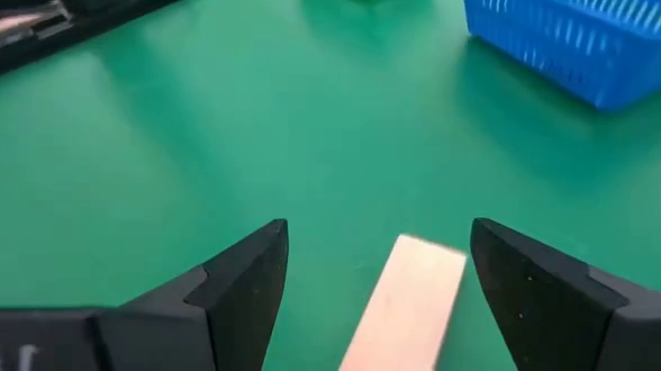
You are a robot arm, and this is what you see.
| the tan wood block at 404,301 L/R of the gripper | right |
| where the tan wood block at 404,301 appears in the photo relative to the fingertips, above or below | below |
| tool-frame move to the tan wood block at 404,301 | 0.013 m to the right; 0.040 m down; 0.016 m forward |
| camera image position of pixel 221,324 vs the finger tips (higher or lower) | lower |
